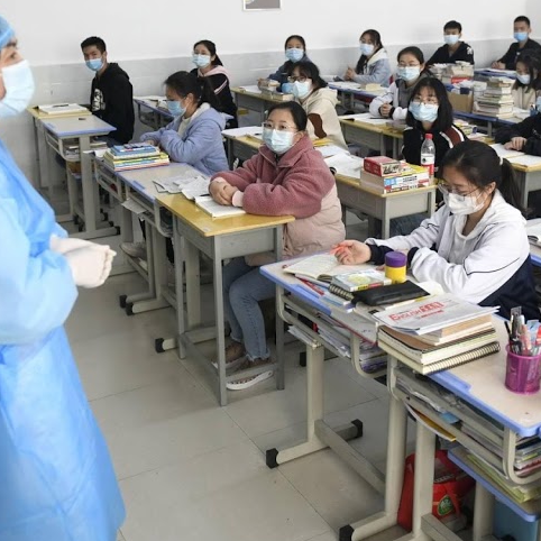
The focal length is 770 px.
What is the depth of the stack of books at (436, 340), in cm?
219.7
